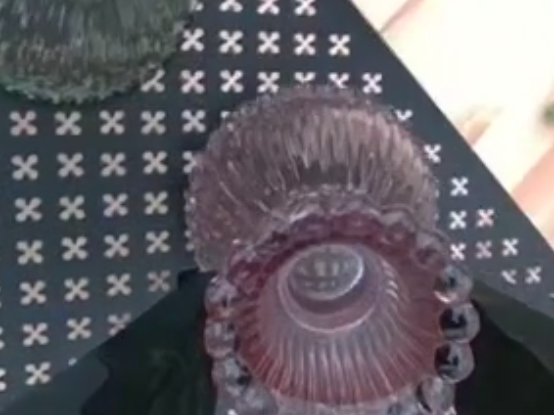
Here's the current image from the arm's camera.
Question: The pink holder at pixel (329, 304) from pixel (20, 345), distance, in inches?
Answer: Close to 4.2 in.

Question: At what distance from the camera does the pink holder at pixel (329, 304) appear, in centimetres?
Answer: Roughly 9.9 cm.

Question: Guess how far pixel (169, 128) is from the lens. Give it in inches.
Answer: Pixel (169, 128) sits about 7.0 in away.

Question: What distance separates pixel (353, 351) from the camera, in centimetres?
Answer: Maybe 9.6 cm.

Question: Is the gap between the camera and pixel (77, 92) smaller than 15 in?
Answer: Yes

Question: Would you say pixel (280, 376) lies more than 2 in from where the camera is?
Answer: Yes

